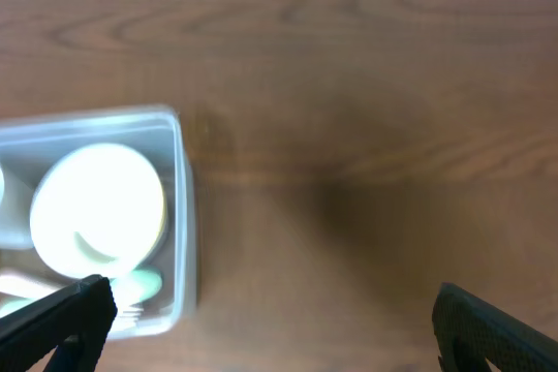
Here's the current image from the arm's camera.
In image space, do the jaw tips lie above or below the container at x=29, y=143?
Below
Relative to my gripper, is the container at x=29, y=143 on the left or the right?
Left
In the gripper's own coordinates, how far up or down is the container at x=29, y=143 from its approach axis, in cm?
Down by 2.1 centimetres
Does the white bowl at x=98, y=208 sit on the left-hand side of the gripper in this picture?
Yep
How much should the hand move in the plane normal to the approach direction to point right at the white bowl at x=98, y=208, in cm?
Left by 16.7 centimetres; down by 8.5 centimetres
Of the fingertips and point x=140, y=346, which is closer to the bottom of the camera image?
Point x=140, y=346
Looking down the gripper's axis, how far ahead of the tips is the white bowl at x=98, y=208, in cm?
Around 21.3 centimetres
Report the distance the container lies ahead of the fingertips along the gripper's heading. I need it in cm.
Around 22.0 centimetres
